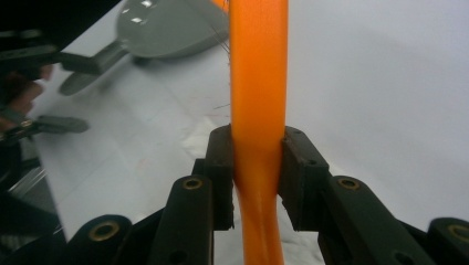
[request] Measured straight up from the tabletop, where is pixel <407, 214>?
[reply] 0.0 cm.
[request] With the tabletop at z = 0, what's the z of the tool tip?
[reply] 12.0 cm.
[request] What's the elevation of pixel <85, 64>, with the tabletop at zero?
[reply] 6.9 cm.
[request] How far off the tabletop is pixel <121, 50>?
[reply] 3.8 cm.
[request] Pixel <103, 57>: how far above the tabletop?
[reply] 5.2 cm.
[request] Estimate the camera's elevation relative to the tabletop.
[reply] 22.5 cm.
